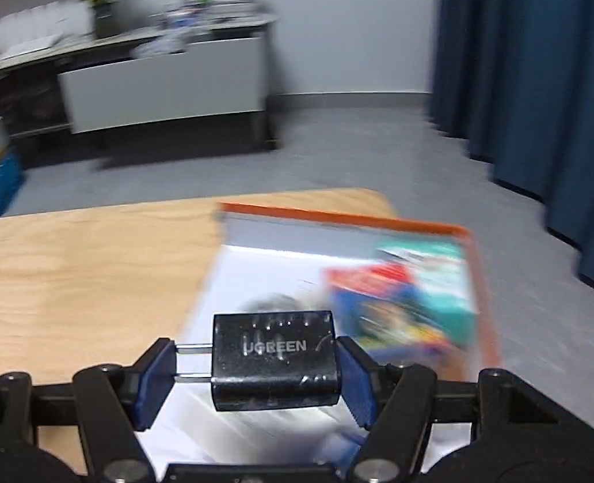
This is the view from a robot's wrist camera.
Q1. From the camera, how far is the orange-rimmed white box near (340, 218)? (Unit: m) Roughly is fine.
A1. 0.4

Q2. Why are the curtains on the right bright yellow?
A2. The curtains on the right are actually dark blue, not yellow.

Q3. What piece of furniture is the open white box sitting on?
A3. The open white box is on a light wooden table.

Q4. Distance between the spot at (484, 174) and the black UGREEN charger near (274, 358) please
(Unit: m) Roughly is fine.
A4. 1.5

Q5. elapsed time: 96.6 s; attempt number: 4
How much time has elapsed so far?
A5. The elapsed time is 96.6 s.

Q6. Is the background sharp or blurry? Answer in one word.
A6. Blurry

